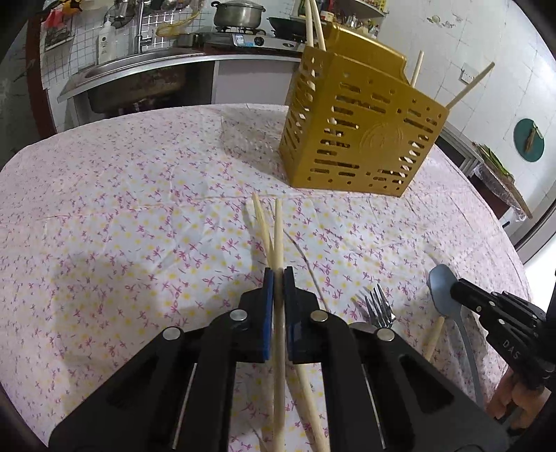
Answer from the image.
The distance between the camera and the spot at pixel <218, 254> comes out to 14.4cm.
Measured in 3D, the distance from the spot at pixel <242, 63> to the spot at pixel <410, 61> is 141.7cm.
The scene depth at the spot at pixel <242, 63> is 77.5cm.
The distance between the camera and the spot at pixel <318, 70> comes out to 13.7cm.
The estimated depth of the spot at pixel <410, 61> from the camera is 112.5cm.
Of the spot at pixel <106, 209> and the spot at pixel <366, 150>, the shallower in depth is the spot at pixel <106, 209>.
